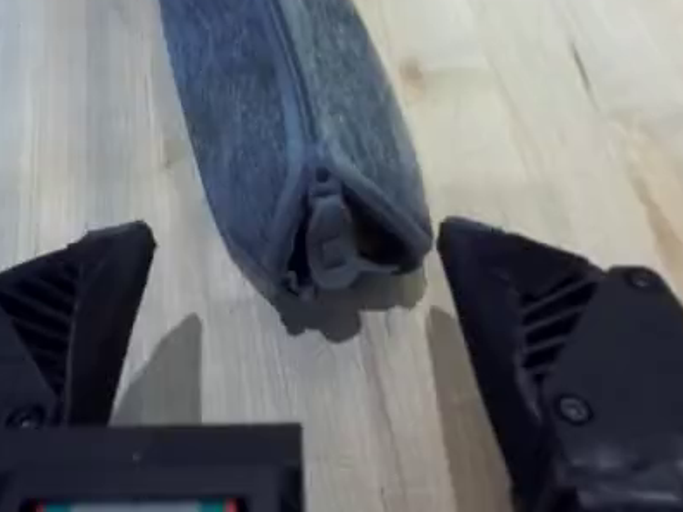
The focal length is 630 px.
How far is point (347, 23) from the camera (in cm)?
26.0
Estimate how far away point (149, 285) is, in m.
0.28
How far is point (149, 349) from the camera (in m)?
0.27
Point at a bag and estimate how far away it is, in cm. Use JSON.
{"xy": [294, 118], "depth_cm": 21.8}
